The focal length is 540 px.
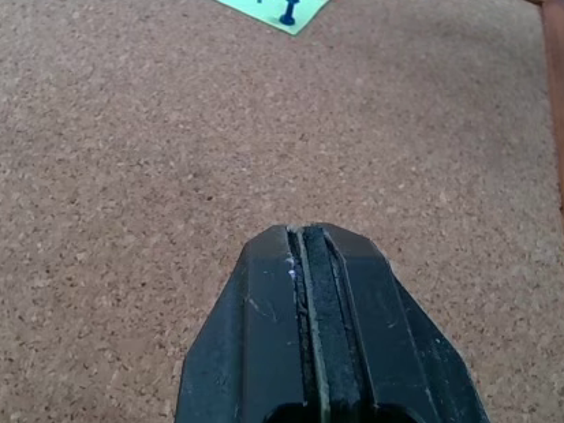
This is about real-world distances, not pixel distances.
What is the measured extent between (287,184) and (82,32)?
113 millimetres

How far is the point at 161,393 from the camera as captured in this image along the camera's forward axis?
0.138 metres

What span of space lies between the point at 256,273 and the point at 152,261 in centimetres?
9.5

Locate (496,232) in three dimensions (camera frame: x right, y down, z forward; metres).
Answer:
(0.078, 0.008, 0.201)

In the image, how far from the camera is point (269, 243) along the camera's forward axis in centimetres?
8.4

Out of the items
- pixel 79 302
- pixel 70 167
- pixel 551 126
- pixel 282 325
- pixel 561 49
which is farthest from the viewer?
pixel 561 49

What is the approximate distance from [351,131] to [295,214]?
5.3cm

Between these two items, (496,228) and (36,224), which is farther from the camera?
(496,228)

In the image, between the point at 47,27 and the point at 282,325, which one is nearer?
the point at 282,325

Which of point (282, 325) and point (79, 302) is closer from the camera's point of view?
point (282, 325)

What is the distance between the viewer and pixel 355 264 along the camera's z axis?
0.076m

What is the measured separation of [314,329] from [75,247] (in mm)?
113

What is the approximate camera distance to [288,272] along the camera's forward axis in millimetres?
75

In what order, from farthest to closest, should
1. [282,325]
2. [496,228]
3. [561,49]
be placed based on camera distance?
[561,49], [496,228], [282,325]

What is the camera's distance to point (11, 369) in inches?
5.25

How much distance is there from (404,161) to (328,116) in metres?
0.036

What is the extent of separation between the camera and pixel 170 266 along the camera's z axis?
16.2cm

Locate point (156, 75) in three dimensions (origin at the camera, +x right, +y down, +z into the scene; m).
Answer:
(-0.051, -0.055, 0.215)

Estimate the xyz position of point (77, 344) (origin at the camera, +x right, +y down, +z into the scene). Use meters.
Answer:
(-0.055, 0.036, 0.141)

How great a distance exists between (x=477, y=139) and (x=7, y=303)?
19.0 cm

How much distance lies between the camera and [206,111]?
0.685 feet

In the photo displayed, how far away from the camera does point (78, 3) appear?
23.4cm

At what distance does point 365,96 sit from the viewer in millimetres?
236
